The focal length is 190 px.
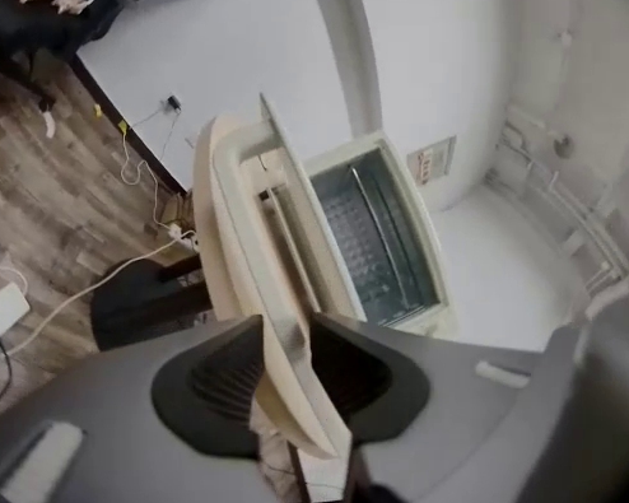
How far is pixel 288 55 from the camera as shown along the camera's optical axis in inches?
25.86

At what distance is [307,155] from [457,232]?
173.7 centimetres

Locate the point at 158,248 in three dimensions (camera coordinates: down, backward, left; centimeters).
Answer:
(1.0, -84.1, 83.7)

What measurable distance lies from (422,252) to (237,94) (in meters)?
1.082

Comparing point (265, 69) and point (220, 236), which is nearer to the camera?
point (220, 236)

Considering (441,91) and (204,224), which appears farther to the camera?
(441,91)

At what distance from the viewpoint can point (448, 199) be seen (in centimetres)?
189.2

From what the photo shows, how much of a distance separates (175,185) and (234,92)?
2.323ft

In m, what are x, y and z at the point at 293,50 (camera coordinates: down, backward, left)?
(-0.993, -0.642, 0.073)

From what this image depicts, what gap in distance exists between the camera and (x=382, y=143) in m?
0.308

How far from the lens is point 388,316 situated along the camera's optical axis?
35.7 cm

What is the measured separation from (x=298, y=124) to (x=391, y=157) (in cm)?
92.8

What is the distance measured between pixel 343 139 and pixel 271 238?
116.1 centimetres

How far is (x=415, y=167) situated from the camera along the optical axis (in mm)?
1418

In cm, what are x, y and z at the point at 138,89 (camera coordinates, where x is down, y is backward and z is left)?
(-79.0, -50.4, 86.9)

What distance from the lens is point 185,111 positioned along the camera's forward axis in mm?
704

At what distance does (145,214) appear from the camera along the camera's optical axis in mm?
792

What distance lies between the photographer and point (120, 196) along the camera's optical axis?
634mm

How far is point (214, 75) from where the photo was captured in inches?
24.46

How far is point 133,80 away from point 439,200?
265.9cm

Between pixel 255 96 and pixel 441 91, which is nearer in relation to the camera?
pixel 255 96

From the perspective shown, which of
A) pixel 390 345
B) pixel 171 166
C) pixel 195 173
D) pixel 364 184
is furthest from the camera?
pixel 171 166

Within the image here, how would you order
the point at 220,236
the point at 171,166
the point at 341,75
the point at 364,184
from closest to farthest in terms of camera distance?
the point at 220,236 → the point at 364,184 → the point at 341,75 → the point at 171,166
